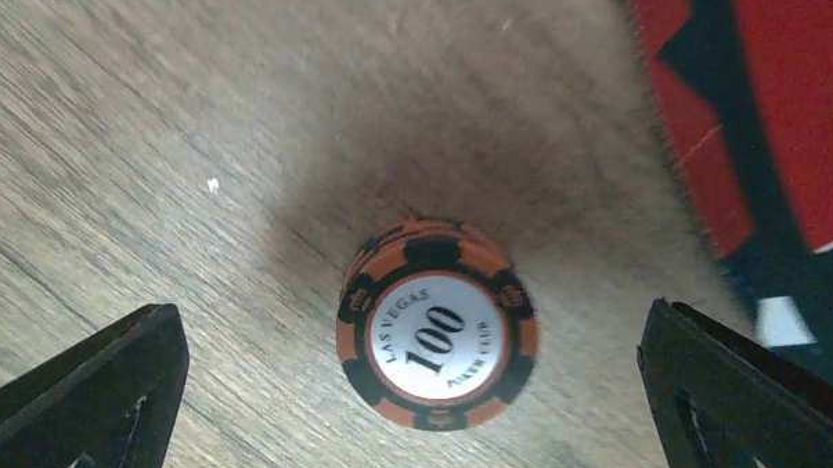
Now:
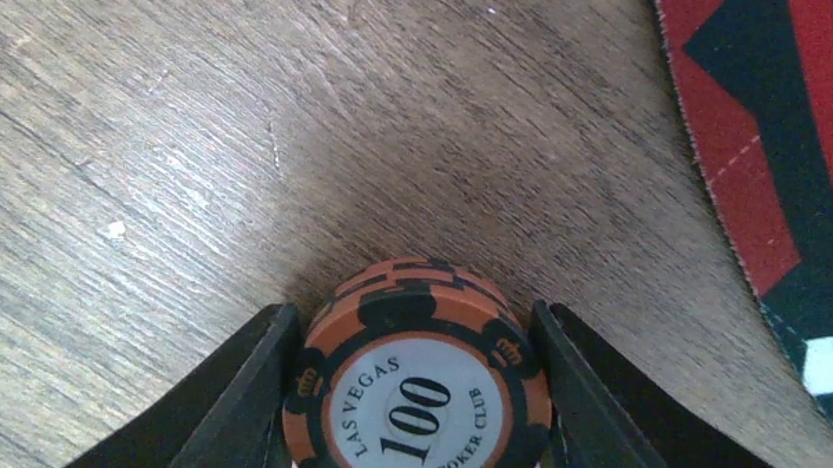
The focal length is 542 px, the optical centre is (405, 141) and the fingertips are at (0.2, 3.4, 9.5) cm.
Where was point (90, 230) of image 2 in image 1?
[193, 185]
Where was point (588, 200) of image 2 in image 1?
[581, 175]
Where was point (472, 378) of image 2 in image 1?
[482, 313]
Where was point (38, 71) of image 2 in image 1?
[164, 62]
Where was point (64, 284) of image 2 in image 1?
[171, 227]
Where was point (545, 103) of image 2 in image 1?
[548, 96]
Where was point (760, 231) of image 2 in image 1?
[721, 205]
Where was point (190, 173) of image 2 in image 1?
[270, 143]
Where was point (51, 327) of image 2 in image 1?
[158, 260]
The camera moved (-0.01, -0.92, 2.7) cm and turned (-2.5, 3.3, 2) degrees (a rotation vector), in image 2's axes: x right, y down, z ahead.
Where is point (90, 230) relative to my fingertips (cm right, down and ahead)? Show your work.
Match in image 1: (193, 185)
Lens distortion: small
Corrected for the turn = (193, 185) rotated by (2.5, -3.3, -2) degrees = (158, 170)
Parallax in x = 158 - 90 = 68 px
Pixels from centre = 158 - 405 = -247 px
Depth = (focal length * move right - pixels from centre * move ahead) / parallax = (542 * (-0.01) - (-247) * 2.7) / 68 = (-5.42 - (-666.9)) / 68 = 661.48 / 68 = 9.7 cm
Right of the camera = (x - centre x) * depth / focal length = (90 - 405) * 9.7 / 542 = -5.6 cm
Down from the camera = (y - centre y) * depth / focal length = (230 - 141) * 9.7 / 542 = 1.6 cm
From the fingertips = (right, down, depth) - fingertips = (-5.6, 1.6, 9.7) - (0.2, 3.4, 9.5) = (-5.8, -1.8, 0.2) cm
Would the fingertips close on that exact spot? no
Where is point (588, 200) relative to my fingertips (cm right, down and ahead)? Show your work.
Match in image 1: (581, 175)
Lens distortion: small
Corrected for the turn = (581, 175) rotated by (2.5, -3.3, -2) degrees = (547, 145)
Parallax in y = 145 - 200 = -55 px
Pixels from centre = 145 - 141 = 4 px
Depth = (focal length * move down - pixels from centre * move ahead) / parallax = (542 * (-0.92) - 4 * 2.7) / (-55) = (-498.64 - 10.8) / (-55) = -509.44 / (-55) = 9.3 cm
Right of the camera = (x - centre x) * depth / focal length = (588 - 405) * 9.3 / 542 = 3.1 cm
Down from the camera = (y - centre y) * depth / focal length = (200 - 141) * 9.3 / 542 = 1.0 cm
From the fingertips = (right, down, depth) - fingertips = (3.1, 1.0, 9.3) - (0.2, 3.4, 9.5) = (2.9, -2.4, -0.2) cm
Would the fingertips close on that exact spot? no
